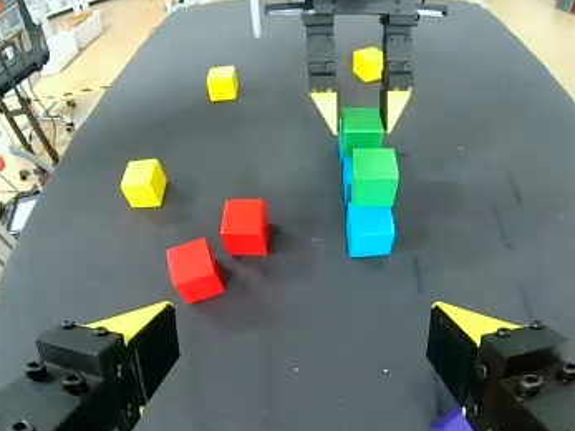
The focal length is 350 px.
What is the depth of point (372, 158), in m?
0.239
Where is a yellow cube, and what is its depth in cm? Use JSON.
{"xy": [144, 181], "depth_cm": 27.1}
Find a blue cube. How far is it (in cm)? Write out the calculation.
Position in the image: (368, 222)
Edge pixels: (371, 206), (371, 256)
Size in pixels = 256 − 206 = 50 px
Real size ≈ 3.7 cm
Distance = focal length × real size / size in pixels = 350 × 3.7 / 50 = 25.9 cm
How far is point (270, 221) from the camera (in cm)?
28.0
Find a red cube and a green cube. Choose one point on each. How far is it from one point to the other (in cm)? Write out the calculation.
Red cube: pixel (244, 226), depth ≈ 24.0 cm
Green cube: pixel (376, 176), depth ≈ 22.8 cm
Difference in the image plane ≈ 9.6 cm
Depth difference = 24.0 − 22.8 = 1.2 cm
Total distance = √(difference in the image plane² + depth difference²) = √(9.6² + 1.2²) = 9.7 cm
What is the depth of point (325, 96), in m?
0.259
